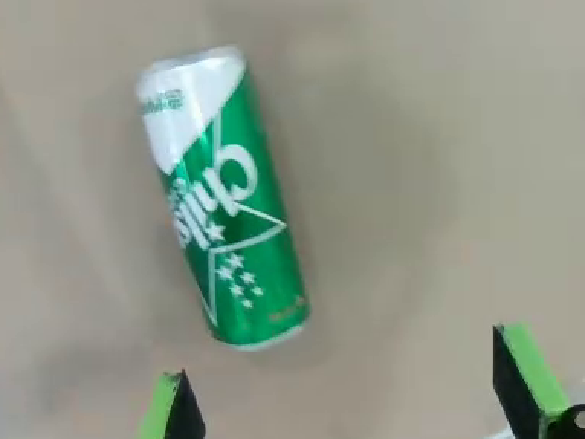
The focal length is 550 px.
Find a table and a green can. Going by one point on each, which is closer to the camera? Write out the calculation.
Table: pixel (524, 77), depth ≈ 28.8 cm
Green can: pixel (220, 198), depth ≈ 22.6 cm
Comparison: 22.6 < 28.8
Closer to the camera: green can
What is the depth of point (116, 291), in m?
0.273
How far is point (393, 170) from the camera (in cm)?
28.6
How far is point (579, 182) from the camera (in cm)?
30.9
